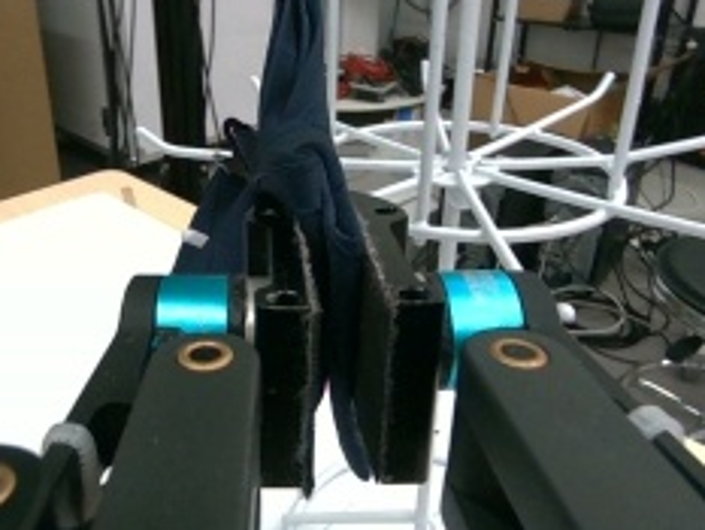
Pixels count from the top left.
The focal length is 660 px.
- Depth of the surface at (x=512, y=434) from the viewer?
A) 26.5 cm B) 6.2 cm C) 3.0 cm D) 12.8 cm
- B
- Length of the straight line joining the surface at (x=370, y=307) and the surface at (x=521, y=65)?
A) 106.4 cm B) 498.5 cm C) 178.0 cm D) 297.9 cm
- D
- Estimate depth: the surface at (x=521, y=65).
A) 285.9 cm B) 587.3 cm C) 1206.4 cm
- A
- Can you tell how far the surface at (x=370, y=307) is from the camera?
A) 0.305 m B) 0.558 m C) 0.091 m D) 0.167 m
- C
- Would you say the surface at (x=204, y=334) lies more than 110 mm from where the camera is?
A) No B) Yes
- A
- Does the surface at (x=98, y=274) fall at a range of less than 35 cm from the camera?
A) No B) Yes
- A
